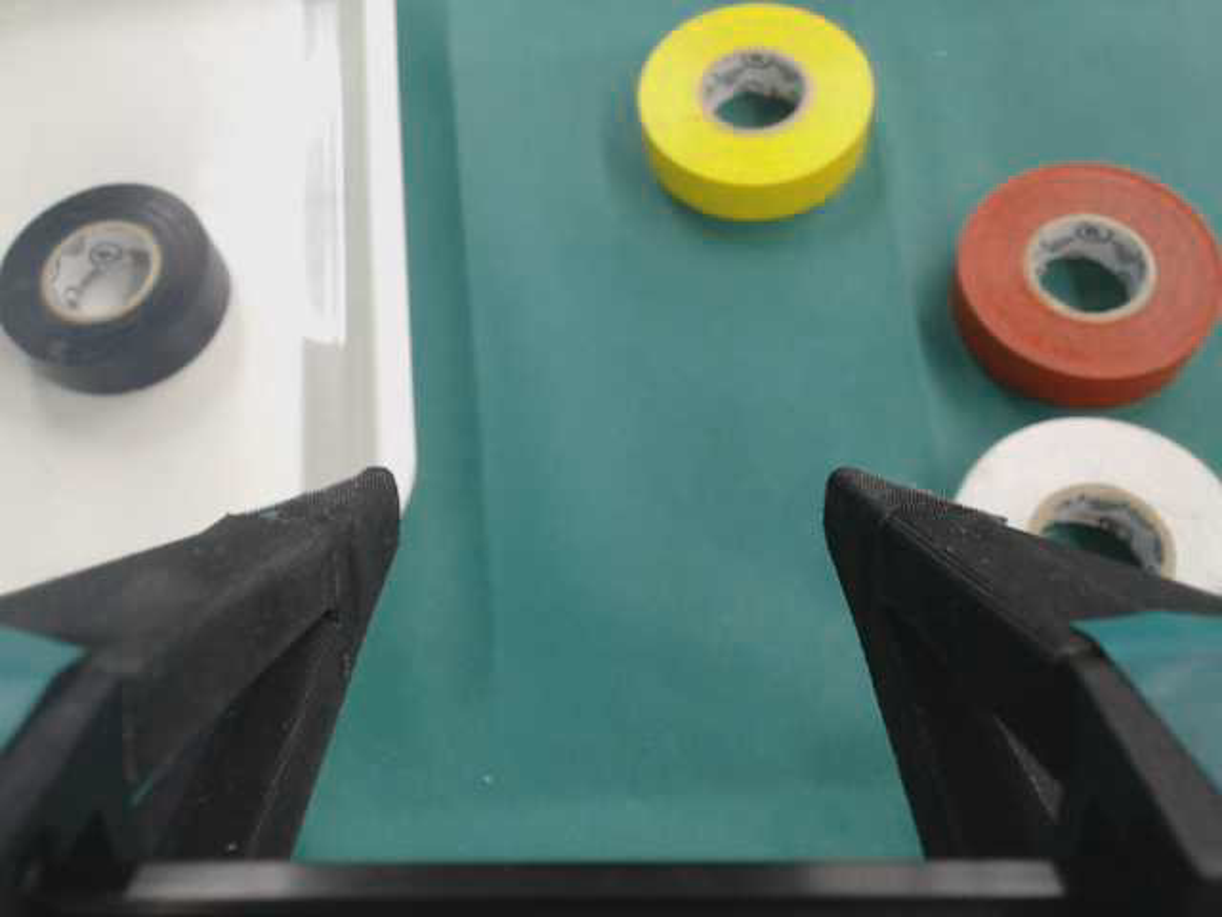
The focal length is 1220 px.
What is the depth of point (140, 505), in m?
0.361
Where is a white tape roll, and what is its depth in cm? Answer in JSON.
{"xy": [1114, 476], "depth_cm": 32.0}
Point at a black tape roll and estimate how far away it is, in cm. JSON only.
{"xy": [117, 277], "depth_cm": 39.3}
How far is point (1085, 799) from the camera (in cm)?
9.4
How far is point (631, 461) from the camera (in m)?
0.355
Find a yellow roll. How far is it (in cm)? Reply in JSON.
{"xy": [766, 48], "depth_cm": 39.6}
